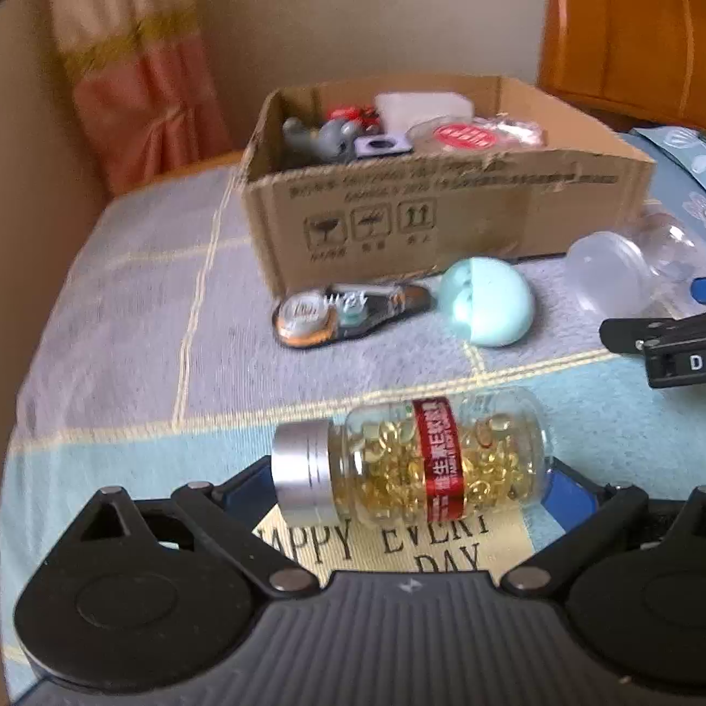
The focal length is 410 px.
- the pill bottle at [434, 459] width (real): 4.0 centimetres.
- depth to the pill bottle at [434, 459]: 12.0 centimetres.
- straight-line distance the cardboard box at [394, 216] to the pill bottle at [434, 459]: 13.3 centimetres.
